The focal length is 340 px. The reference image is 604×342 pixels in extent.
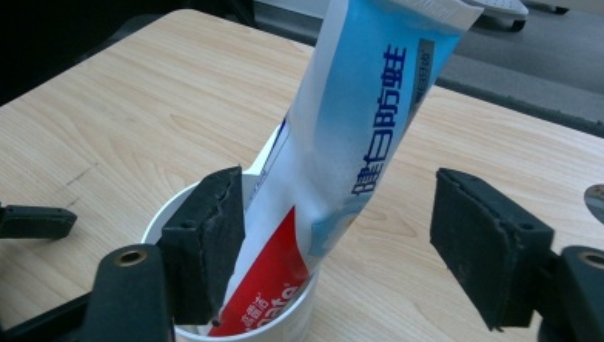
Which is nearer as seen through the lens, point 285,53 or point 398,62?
point 398,62

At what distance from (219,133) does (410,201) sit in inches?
7.16

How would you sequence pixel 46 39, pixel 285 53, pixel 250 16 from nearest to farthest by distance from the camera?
pixel 285 53
pixel 46 39
pixel 250 16

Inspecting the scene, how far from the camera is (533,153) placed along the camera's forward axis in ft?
0.977

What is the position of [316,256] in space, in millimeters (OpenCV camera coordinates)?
(4, 24, 94)

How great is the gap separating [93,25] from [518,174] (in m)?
1.525

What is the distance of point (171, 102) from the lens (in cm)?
34.7

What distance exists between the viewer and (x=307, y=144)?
79mm

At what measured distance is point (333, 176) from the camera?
78mm

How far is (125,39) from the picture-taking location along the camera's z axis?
0.427 metres

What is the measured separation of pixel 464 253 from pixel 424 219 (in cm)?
18.3

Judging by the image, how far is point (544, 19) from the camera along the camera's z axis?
164.9cm

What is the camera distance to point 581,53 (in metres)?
1.452

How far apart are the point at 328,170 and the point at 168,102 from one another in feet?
1.025

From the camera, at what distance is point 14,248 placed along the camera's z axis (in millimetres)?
250

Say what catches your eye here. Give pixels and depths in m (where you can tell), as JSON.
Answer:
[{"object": "toothpaste tube", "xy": [361, 130], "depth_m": 0.073}, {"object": "cup", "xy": [287, 331]}]

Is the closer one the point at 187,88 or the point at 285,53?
the point at 187,88

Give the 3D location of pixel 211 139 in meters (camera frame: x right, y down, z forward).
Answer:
(-0.083, -0.029, 0.312)
